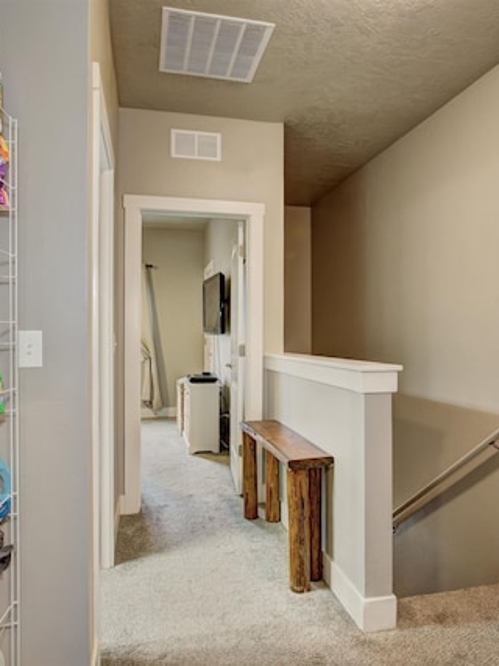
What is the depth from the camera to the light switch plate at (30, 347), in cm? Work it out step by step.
Opposite edges: (29, 329), (30, 368)
Actual size across the view ≈ 11.6 cm
Apparent size = sqrt((30 - 29)^2 + (368 - 329)^2) = 39 px
Focal length ≈ 470 px
Distance from the camera = focal length * actual size / apparent size = 470 * 11.6 / 39 = 139.8 cm
